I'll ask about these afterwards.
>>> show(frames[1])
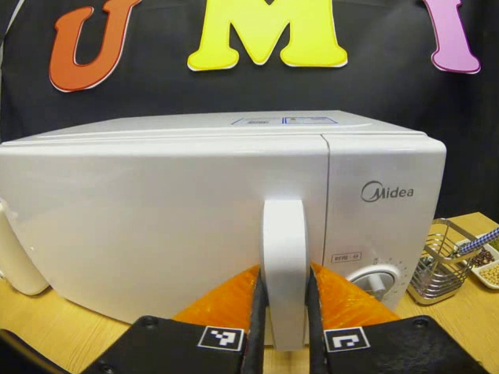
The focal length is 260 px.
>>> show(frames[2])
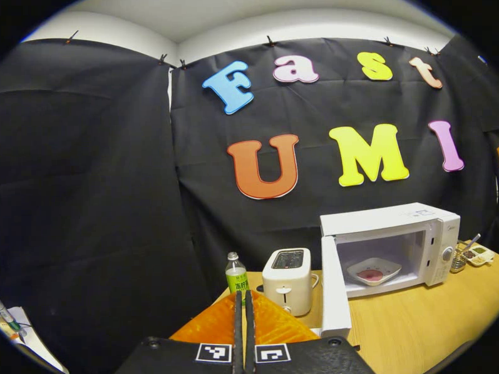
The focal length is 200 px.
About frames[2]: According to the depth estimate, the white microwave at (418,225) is 36 cm from the camera.
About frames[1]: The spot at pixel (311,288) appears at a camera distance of 12 cm.
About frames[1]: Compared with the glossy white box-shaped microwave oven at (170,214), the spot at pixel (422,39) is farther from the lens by 25 cm.
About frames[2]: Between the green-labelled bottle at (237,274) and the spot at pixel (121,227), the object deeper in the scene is the spot at pixel (121,227).
